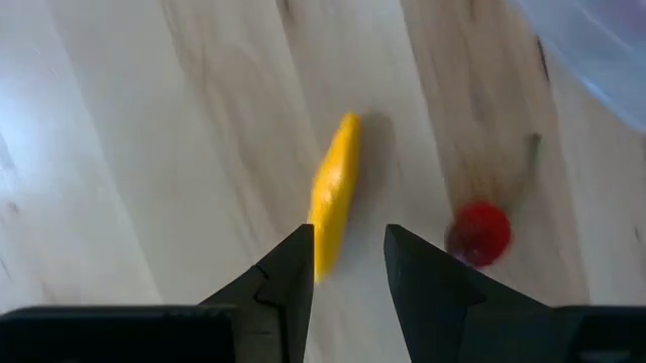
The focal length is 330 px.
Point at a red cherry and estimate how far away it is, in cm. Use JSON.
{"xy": [478, 235], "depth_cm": 12.2}
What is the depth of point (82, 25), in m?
0.131
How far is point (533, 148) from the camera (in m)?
0.122
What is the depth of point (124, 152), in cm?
13.9
